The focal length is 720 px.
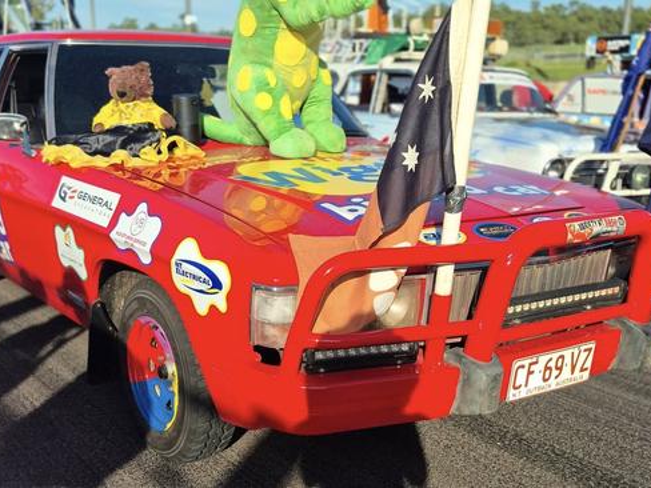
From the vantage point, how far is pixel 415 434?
10.7ft

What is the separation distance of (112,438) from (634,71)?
7220mm

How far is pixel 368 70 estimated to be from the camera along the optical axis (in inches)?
375

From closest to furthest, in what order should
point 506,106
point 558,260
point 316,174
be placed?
point 558,260 → point 316,174 → point 506,106

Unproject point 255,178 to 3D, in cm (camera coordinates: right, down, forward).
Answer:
(-31, -30, 320)

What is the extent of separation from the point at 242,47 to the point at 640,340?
7.98 feet

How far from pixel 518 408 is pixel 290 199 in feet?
5.33

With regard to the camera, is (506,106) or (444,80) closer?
(444,80)

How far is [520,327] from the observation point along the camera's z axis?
2642 mm

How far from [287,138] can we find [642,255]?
1.84 m

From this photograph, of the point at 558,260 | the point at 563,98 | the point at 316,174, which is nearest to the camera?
the point at 558,260

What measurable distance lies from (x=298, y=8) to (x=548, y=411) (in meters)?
2.35

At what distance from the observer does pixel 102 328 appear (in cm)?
311

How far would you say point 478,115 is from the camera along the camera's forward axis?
326 inches

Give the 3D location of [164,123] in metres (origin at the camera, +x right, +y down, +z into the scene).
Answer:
(-0.87, -0.65, 3.84)

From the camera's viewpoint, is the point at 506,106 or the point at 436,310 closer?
the point at 436,310

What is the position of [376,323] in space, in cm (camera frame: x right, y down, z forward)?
(18, 27, 249)

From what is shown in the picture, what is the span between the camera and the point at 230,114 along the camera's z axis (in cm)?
420

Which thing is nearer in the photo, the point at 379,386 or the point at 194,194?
the point at 379,386

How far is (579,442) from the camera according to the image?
3257mm

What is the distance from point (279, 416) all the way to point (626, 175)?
5.38 m

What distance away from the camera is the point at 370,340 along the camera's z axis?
91.5 inches

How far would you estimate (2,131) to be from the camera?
356 centimetres
